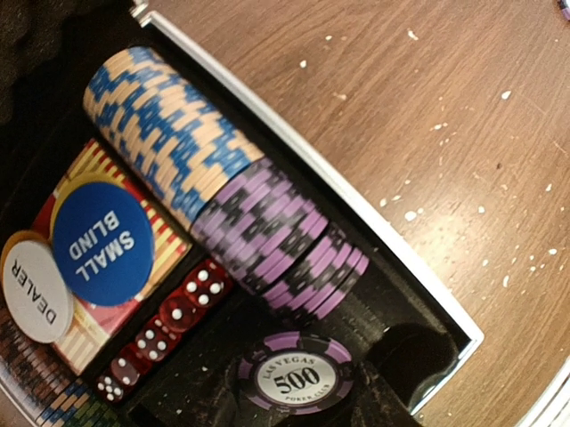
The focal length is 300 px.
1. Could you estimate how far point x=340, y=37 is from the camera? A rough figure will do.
13 centimeters
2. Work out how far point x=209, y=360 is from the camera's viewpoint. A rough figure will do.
13 centimeters
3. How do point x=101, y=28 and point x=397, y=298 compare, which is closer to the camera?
point x=101, y=28
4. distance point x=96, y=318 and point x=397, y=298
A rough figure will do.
13 centimeters
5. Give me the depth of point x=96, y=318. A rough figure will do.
11 centimeters
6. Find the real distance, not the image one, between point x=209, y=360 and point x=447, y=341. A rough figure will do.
11 centimeters
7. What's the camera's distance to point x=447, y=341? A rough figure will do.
11 centimeters
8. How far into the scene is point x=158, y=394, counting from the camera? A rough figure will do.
13 centimeters
